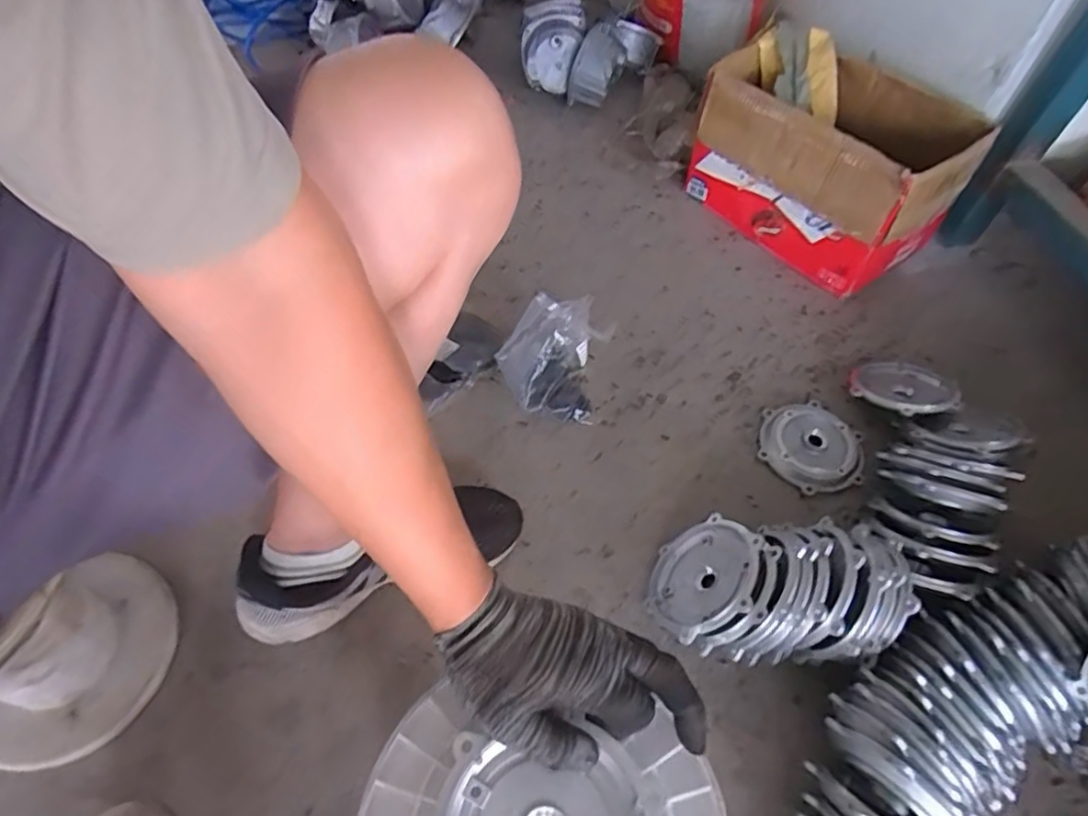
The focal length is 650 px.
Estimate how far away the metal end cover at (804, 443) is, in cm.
81.0
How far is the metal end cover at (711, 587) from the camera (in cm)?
66.5
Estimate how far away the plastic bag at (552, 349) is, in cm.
79.3
